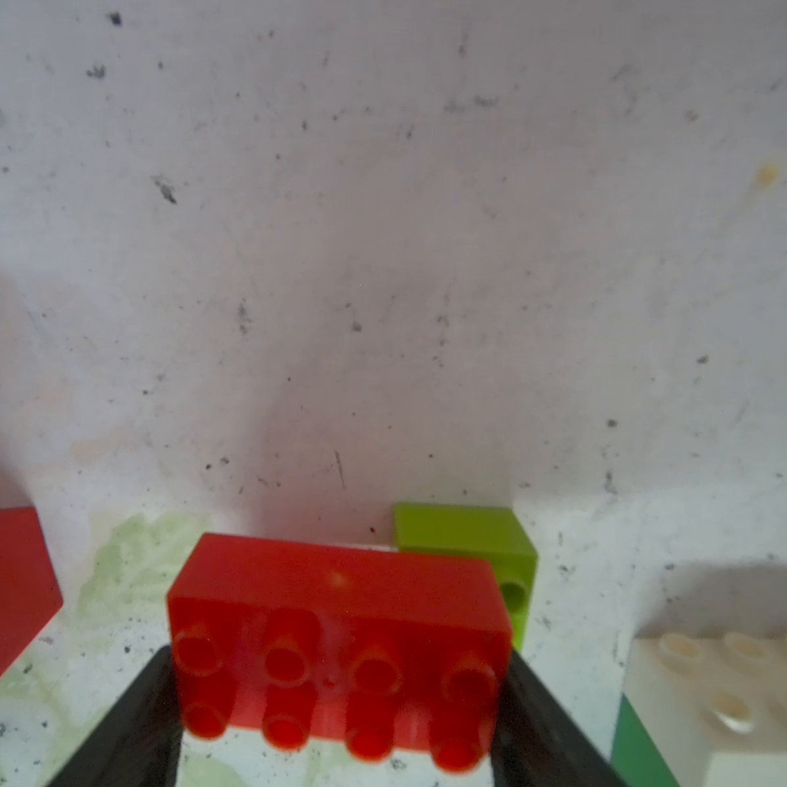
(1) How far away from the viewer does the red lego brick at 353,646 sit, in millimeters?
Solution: 80 millimeters, roughly.
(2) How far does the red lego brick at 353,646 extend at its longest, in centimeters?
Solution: I'd guess 6.1 centimeters.
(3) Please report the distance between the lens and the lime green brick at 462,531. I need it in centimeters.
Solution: About 10.9 centimeters.
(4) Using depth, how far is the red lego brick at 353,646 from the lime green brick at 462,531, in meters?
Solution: I get 0.042 meters.
